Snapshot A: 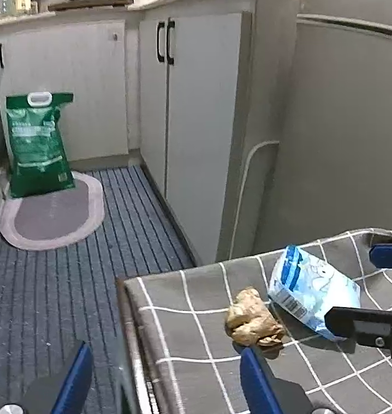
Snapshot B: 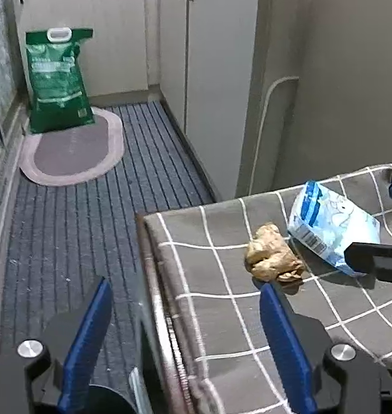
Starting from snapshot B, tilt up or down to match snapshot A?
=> up
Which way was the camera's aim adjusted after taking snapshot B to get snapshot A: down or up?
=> up
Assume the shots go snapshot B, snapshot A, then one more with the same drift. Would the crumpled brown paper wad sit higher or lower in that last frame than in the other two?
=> lower
